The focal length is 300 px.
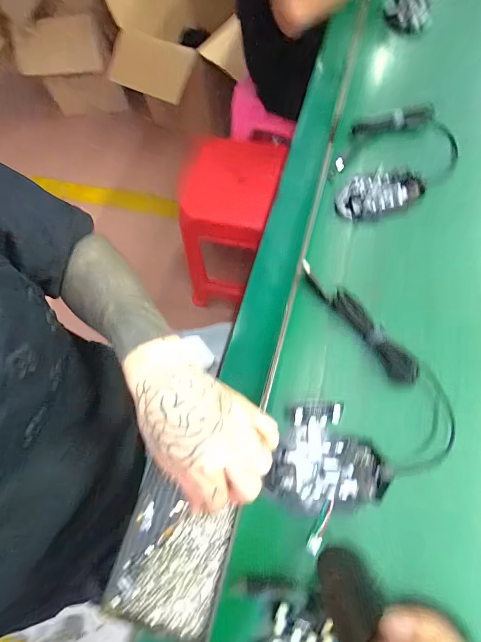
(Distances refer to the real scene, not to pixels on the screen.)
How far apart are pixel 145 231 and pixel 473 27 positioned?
1.445 m

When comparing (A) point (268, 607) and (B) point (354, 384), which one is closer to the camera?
(A) point (268, 607)

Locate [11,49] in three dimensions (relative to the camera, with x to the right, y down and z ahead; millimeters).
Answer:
(-1320, -1564, 1701)

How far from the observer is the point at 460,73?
118.2 centimetres

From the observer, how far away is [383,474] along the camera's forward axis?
27.2cm

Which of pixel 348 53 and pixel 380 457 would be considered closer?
pixel 380 457

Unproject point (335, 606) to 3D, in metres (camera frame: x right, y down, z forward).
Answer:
(0.079, 0.238, 0.247)

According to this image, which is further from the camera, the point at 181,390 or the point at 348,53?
the point at 348,53

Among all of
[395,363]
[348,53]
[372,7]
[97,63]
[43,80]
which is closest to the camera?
[395,363]

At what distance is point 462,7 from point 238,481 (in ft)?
5.083

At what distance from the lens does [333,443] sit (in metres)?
0.288

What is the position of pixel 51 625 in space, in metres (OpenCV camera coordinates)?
(-0.551, 0.885, 0.859)

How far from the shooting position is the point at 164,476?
0.894 feet

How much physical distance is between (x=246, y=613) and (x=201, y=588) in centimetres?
4.4

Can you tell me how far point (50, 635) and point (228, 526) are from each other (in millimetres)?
1086

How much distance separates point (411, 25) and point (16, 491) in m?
0.911

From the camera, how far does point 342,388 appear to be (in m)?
0.347

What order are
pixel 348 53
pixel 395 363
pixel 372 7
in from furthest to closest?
pixel 372 7, pixel 348 53, pixel 395 363

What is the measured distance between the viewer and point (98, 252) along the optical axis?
30.9 cm

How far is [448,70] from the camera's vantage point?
1175 mm

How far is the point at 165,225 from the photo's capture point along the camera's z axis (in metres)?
1.340

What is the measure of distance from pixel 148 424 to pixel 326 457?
0.562 ft

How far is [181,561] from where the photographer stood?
0.250 m
